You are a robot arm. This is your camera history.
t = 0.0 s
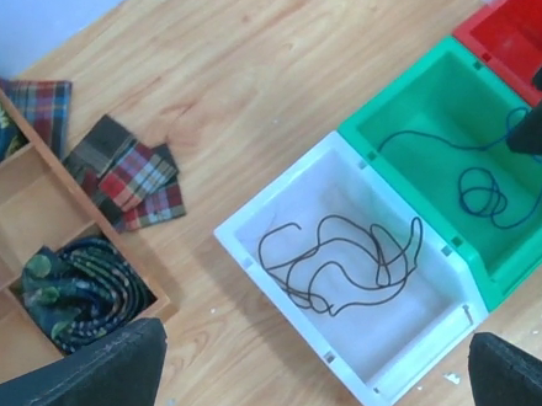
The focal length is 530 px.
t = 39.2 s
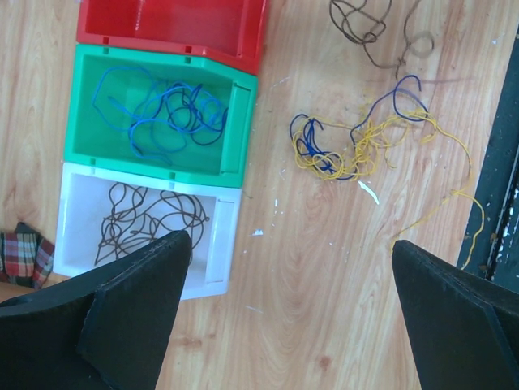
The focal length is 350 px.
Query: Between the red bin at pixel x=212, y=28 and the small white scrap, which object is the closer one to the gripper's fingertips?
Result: the small white scrap
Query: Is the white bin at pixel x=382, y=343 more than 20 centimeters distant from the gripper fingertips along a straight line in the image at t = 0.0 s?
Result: yep
